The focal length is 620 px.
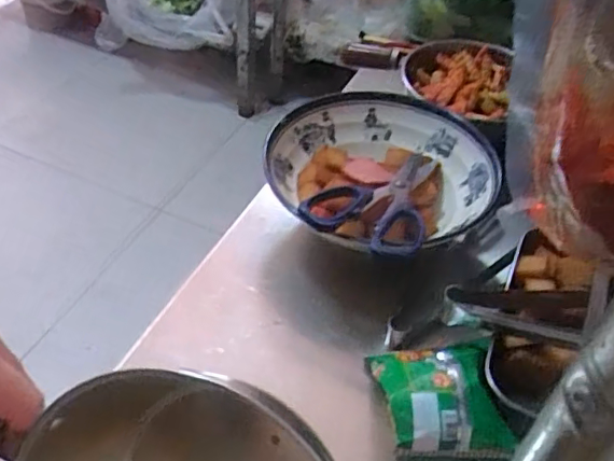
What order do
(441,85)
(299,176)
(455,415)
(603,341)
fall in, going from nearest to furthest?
(603,341)
(455,415)
(299,176)
(441,85)

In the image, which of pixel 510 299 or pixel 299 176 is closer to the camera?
pixel 510 299

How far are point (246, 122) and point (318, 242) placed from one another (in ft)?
4.910

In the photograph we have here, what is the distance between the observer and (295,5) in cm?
211.4

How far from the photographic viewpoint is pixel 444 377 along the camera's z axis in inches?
17.17

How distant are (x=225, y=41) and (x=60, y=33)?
0.745 metres

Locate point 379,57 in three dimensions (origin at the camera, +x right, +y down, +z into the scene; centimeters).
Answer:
(8.4, -20.0, 71.8)

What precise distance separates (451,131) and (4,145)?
5.519ft

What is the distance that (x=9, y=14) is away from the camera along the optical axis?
2.279 meters

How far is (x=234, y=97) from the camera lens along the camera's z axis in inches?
86.58

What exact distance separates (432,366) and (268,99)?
5.919ft

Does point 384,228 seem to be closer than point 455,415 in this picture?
No

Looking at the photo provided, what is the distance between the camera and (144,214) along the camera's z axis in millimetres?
1762

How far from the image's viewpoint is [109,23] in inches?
81.15

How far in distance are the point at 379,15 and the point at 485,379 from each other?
1620 mm

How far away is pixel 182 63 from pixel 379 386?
2.054 m

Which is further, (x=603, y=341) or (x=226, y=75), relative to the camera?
(x=226, y=75)

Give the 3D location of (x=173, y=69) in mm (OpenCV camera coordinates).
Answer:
(-497, -601, 2317)

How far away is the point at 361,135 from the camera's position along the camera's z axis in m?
0.629

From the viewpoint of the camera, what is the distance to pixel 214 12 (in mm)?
1822

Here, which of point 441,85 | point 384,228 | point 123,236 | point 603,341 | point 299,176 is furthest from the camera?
point 123,236

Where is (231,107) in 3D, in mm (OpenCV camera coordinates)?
(-259, -421, 2120)

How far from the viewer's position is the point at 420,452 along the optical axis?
418mm
